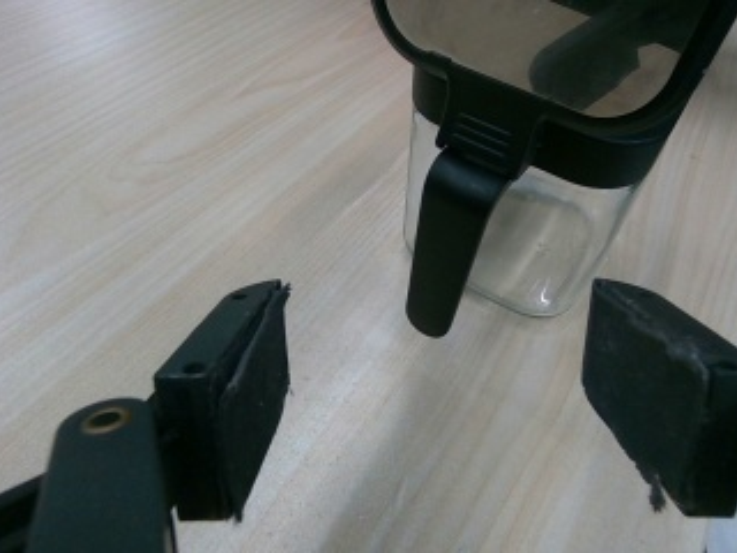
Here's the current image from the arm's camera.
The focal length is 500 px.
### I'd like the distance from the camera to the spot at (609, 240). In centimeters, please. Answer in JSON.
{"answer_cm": 15.7}

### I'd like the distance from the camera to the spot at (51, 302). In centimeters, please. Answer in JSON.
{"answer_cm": 18.8}

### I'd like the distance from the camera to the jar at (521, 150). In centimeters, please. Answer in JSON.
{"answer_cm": 11.5}

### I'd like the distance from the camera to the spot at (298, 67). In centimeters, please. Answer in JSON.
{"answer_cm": 29.3}

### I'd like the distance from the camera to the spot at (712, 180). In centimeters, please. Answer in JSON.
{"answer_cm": 23.7}

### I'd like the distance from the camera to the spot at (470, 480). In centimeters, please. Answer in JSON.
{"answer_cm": 14.8}

